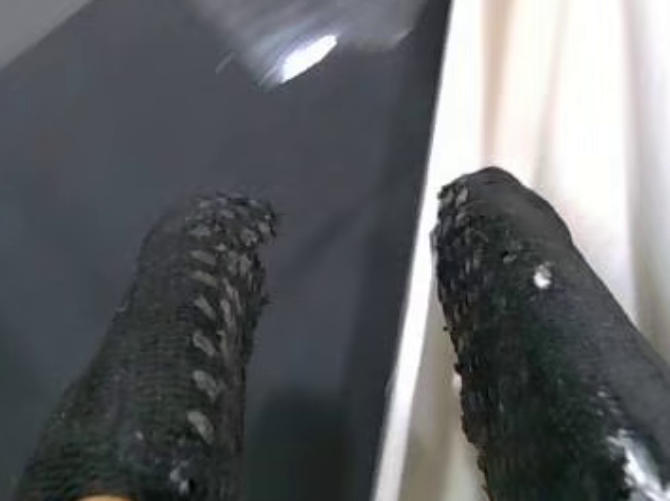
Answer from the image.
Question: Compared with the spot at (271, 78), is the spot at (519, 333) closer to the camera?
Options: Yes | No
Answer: Yes

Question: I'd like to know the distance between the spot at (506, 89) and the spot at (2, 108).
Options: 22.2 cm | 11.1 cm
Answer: 11.1 cm

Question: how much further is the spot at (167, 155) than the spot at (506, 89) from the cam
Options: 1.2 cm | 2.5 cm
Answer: 2.5 cm

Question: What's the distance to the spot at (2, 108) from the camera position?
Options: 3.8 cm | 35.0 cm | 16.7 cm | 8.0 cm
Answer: 16.7 cm

